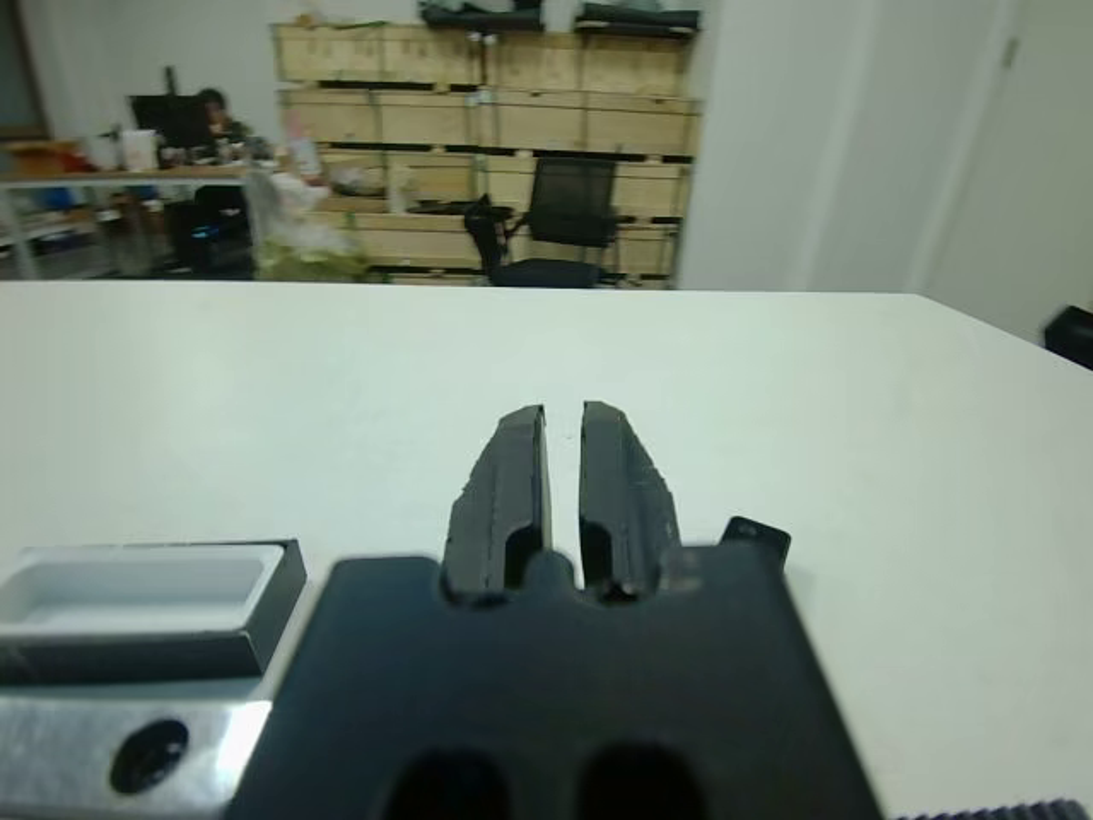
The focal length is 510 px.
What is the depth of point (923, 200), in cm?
230.7
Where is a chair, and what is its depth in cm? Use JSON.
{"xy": [567, 212], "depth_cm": 233.2}
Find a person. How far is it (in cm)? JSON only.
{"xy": [210, 111], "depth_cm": 290.1}
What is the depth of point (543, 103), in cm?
245.0
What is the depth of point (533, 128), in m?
2.491
